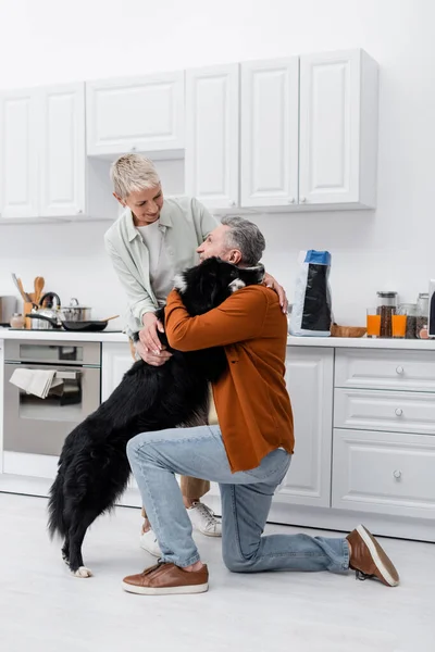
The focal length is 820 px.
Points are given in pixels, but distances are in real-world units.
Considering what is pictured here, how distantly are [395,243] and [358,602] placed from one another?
76.6 inches

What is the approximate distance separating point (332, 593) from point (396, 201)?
205 cm

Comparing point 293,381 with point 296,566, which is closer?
point 296,566

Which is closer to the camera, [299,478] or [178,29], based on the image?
[299,478]

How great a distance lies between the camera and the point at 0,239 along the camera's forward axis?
496cm

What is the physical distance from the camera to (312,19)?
417 cm

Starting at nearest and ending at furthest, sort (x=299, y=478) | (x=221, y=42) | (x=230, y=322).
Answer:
1. (x=230, y=322)
2. (x=299, y=478)
3. (x=221, y=42)

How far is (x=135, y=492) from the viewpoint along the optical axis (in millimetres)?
3910

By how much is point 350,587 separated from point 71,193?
8.44 feet

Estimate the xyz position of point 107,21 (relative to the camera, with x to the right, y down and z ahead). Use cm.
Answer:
(-63, -173, 464)

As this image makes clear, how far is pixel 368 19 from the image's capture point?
4066 mm

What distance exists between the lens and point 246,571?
9.54 feet

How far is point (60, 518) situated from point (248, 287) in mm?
1036

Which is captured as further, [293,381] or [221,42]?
[221,42]

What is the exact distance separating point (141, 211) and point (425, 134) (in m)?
1.71

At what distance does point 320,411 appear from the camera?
11.6ft

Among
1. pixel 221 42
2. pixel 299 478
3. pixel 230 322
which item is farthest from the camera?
pixel 221 42

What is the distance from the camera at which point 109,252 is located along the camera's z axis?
10.5ft

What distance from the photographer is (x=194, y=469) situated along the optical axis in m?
2.66

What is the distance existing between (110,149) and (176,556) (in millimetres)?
2333

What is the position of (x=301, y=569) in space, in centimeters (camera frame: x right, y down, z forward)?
(30, 87, 294)

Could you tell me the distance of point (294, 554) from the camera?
113 inches

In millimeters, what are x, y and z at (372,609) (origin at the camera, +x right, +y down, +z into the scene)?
(495, 904, 2615)
